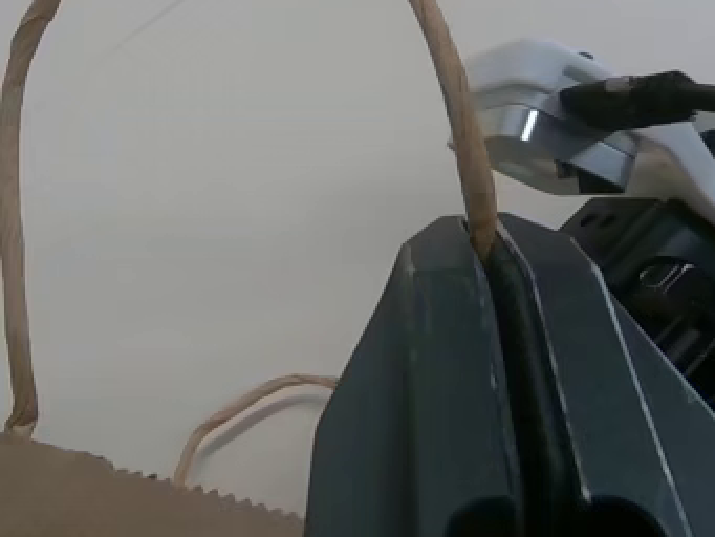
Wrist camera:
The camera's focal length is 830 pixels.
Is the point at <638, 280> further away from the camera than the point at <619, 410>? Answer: yes
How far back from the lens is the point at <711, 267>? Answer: Relative to the camera, the point at <711, 267> sits at a depth of 8.5in.
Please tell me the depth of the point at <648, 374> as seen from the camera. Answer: The depth of the point at <648, 374> is 2.7in.
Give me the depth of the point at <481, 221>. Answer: The point at <481, 221> lies at roughly 3.4in from the camera.
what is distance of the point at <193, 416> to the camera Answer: The camera depth at the point at <193, 416> is 11.6in.
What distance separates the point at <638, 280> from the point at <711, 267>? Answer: Measured point to point, the point at <638, 280> and the point at <711, 267> are 0.8in apart.
